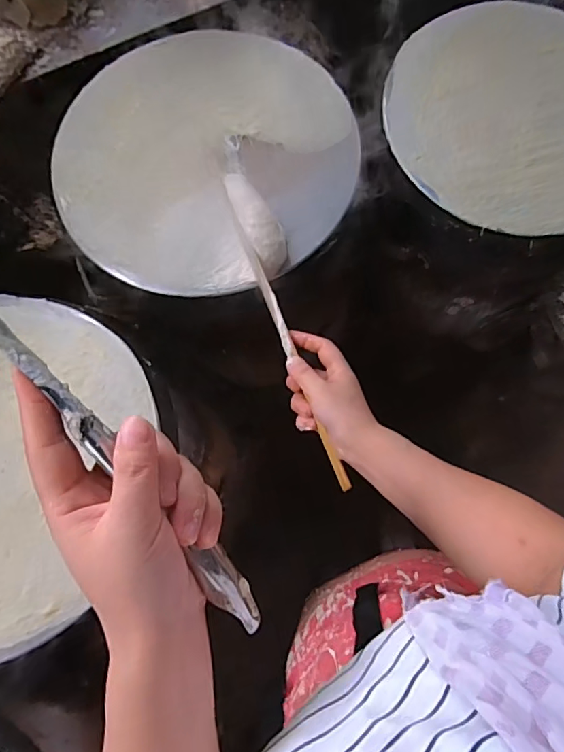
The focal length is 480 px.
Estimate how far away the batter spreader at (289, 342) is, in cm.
51.6
